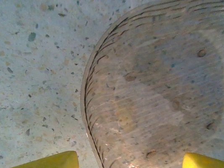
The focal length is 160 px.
Prompt: how far from the translucent smoky-brown plate at [161, 105] are the gripper tips right now
Response: 5.3 cm

